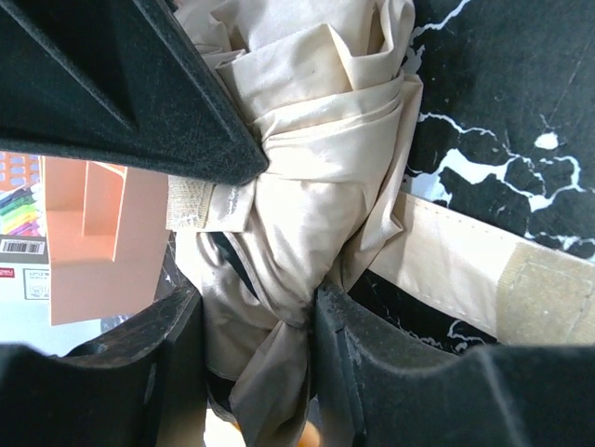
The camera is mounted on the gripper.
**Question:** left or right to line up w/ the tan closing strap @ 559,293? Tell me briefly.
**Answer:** That's right.

